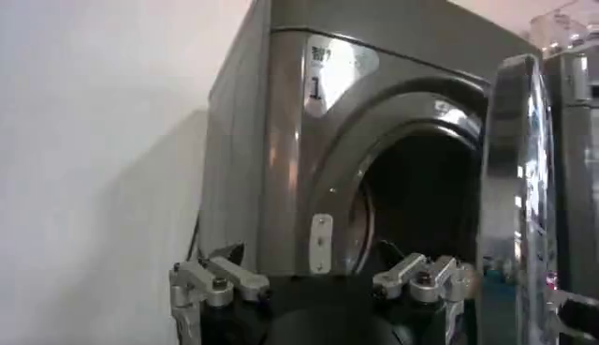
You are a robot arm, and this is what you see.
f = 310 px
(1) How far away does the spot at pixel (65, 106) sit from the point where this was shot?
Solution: 888 millimeters
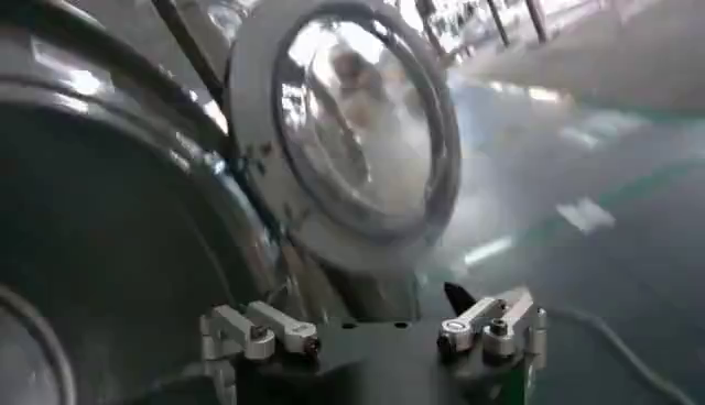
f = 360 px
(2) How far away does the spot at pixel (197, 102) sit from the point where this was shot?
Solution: 469 millimeters
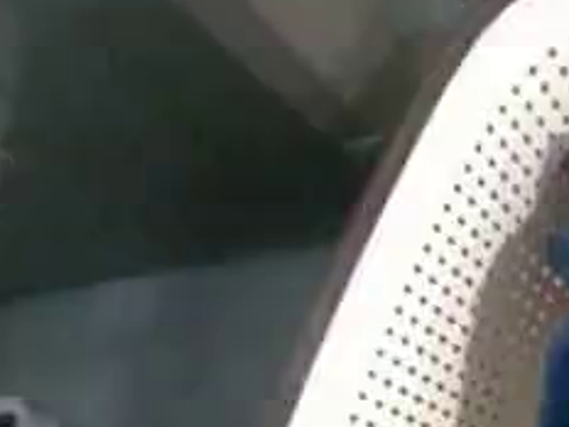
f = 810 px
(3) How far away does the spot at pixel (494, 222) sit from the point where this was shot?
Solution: 464 millimeters
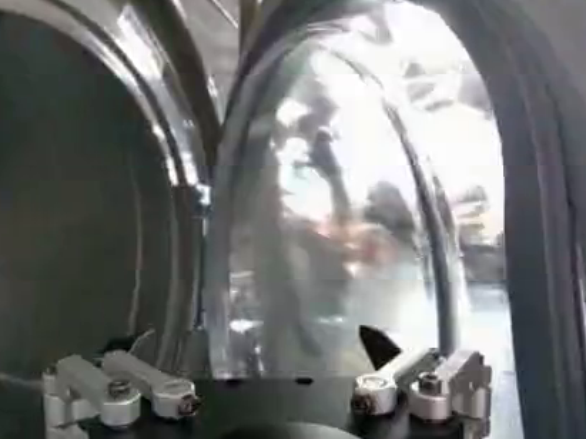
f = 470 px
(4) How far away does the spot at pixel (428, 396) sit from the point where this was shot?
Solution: 138 millimeters
